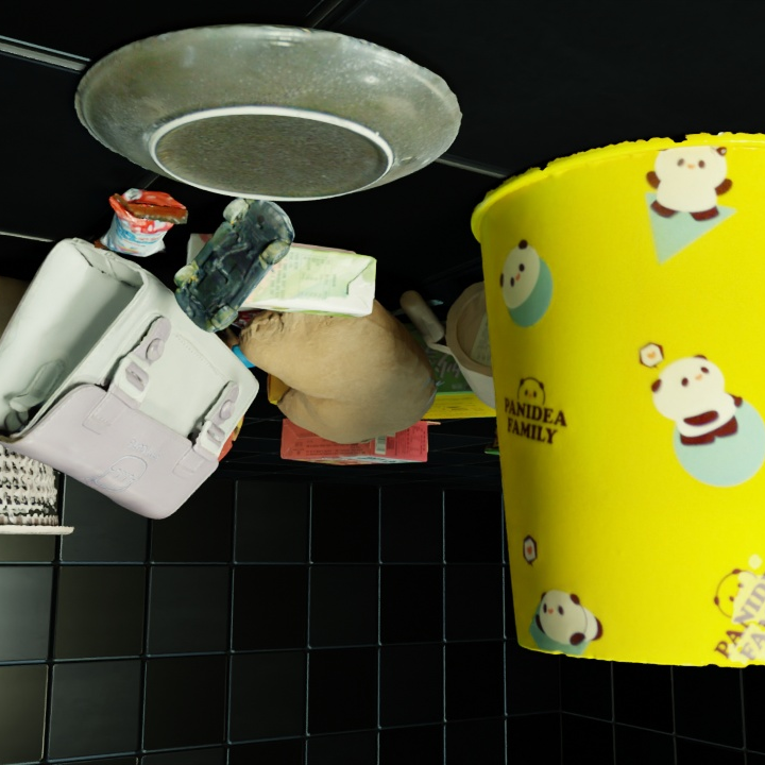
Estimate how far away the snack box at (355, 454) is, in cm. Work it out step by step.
Endpoints: (281, 441), (428, 442)
Real size ≈ 15.1 cm
Size in pixels = √((428 - 281)² + (442 - 441)²) = 147 px
Focal length ≈ 970 px
Depth = focal length × real size / size in pixels = 970 × 15.1 / 147 = 99.6 cm
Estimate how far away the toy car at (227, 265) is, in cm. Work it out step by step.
Endpoints: (276, 203), (188, 317)
Real size ≈ 8.5 cm
Size in pixels = √((276 - 188)² + (317 - 203)²) = 144 px
Depth = focal length × real size / size in pixels = 970 × 8.5 / 144 = 57.3 cm
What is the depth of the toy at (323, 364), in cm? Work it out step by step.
Endpoints: (241, 350), (425, 350)
Real size ≈ 15.1 cm
Size in pixels = 425 - 241 = 184 px
Depth = focal length × real size / size in pixels = 970 × 15.1 / 184 = 79.6 cm
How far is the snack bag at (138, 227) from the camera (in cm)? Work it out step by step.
Endpoints: (110, 223), (186, 222)
Real size ≈ 4.5 cm
Size in pixels = √((186 - 110)² + (223 - 222)²) = 76 px
Depth = focal length × real size / size in pixels = 970 × 4.5 / 76 = 57.4 cm
